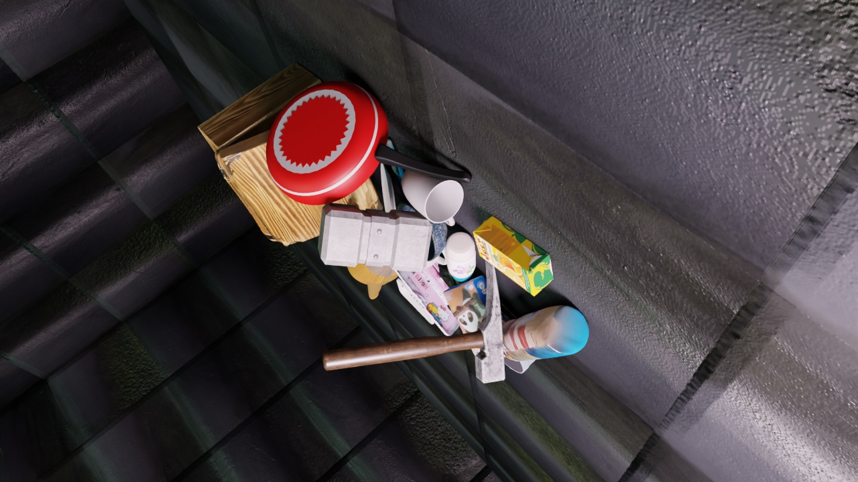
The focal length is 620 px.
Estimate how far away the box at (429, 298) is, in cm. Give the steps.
Opposite edges: (430, 265), (447, 335)
Actual size ~ 15.2 cm
Size in the image = sqrt((447 - 430)**2 + (335 - 265)**2) = 72 px
Depth = focal length * actual size / size in the image = 620 * 15.2 / 72 = 130.9 cm
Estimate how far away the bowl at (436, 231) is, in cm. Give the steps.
Opposite edges: (409, 205), (443, 259)
Actual size ~ 11.3 cm
Size in the image = sqrt((443 - 409)**2 + (259 - 205)**2) = 64 px
Depth = focal length * actual size / size in the image = 620 * 11.3 / 64 = 109.5 cm
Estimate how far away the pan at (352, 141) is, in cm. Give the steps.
Opposite edges: (293, 200), (469, 172)
Actual size ~ 26.9 cm
Size in the image = sqrt((469 - 293)**2 + (200 - 172)**2) = 178 px
Depth = focal length * actual size / size in the image = 620 * 26.9 / 178 = 93.7 cm
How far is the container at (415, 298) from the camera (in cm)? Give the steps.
Opposite edges: (396, 280), (436, 323)
Actual size ~ 14.6 cm
Size in the image = sqrt((436 - 396)**2 + (323 - 280)**2) = 59 px
Depth = focal length * actual size / size in the image = 620 * 14.6 / 59 = 153.4 cm
